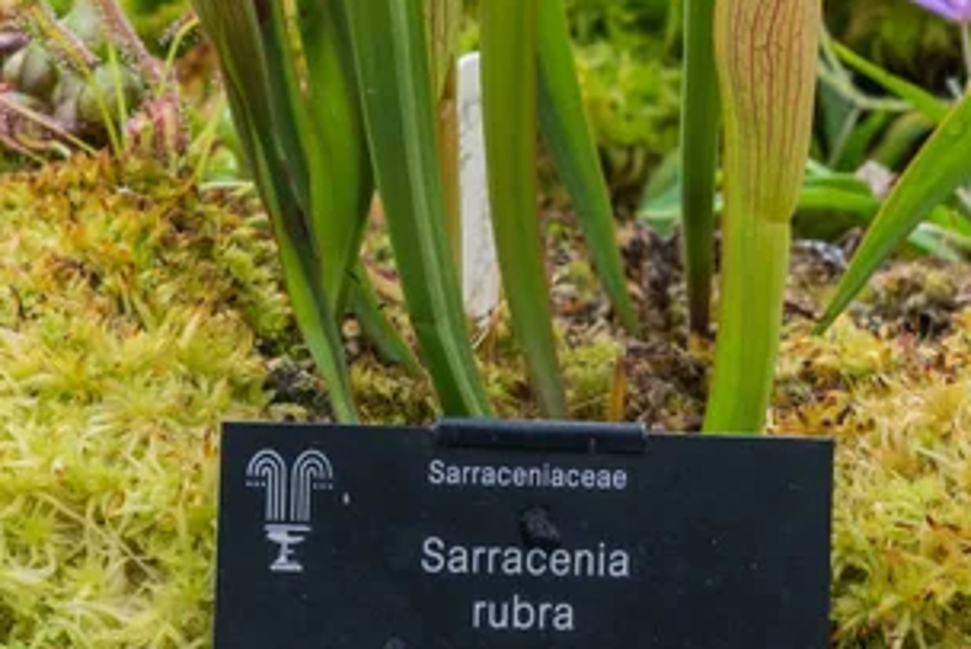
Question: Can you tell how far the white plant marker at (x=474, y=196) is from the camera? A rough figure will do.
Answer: approx. 58 centimeters

